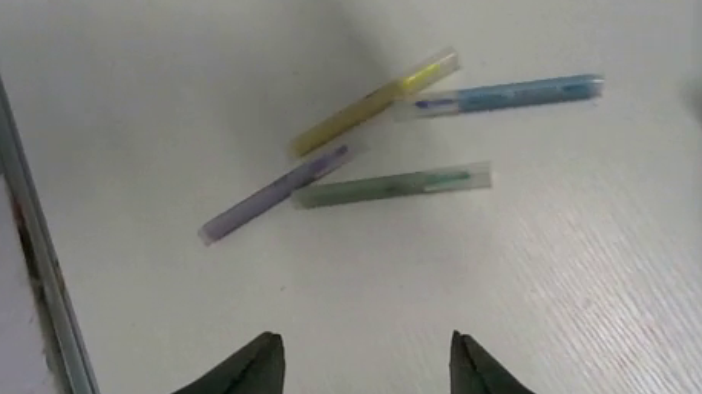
Query: Is the pale lilac pen at x=327, y=161 left or right of the robot hand? Tell me briefly.
Result: Left, I think.
Query: Relative to the gripper, how far over to the left or right is the yellow highlighter at x=443, y=65? Tell me briefly.
Result: Maybe 3.6 cm to the right.
Query: How much lateral travel brings the tool tip in line with the pale green pen at x=460, y=177? Tell me briefly.
Result: I'd say 4.4 cm to the right.
Query: Distance the end effector must still advance to draw even with the yellow highlighter at x=443, y=65? Tell me briefly.
Result: The yellow highlighter at x=443, y=65: 24.8 cm.
